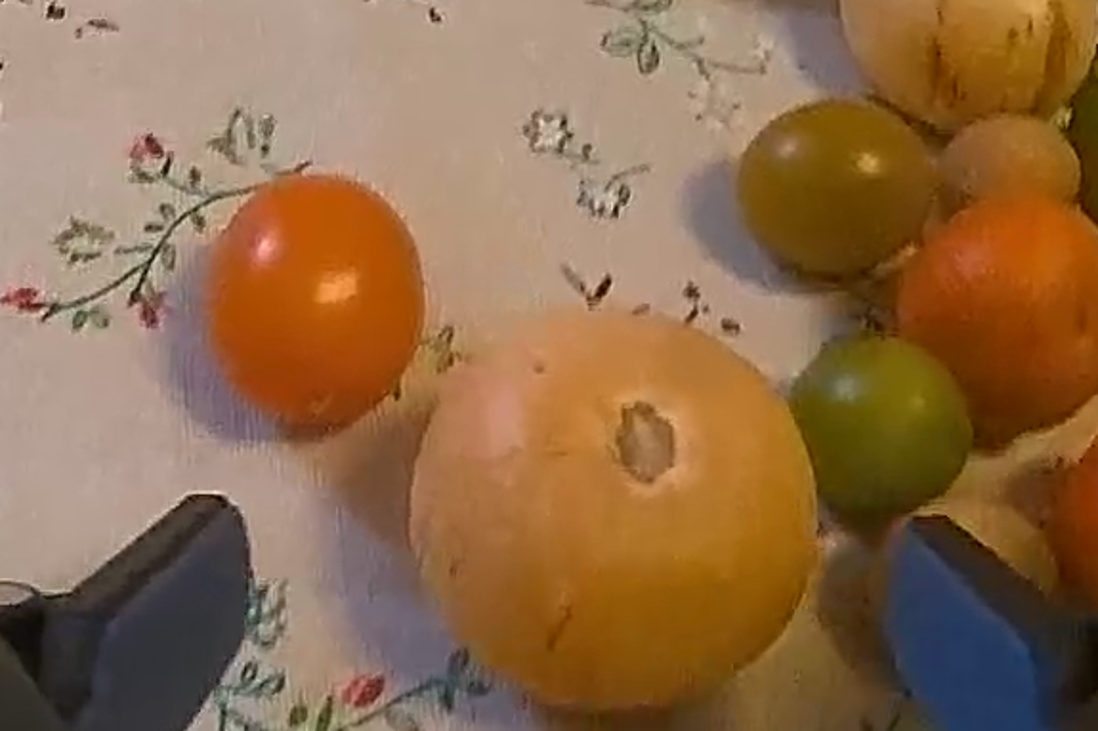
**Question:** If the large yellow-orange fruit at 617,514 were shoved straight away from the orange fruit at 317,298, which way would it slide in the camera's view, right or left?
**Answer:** right

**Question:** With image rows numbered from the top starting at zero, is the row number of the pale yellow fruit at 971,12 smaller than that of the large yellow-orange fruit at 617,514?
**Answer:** yes

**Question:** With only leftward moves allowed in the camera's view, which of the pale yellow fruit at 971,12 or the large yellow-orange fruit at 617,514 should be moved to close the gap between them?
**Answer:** the pale yellow fruit

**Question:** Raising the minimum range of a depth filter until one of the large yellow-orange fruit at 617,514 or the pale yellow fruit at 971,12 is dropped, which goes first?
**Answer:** the large yellow-orange fruit

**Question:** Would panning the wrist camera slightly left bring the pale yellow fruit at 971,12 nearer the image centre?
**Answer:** no

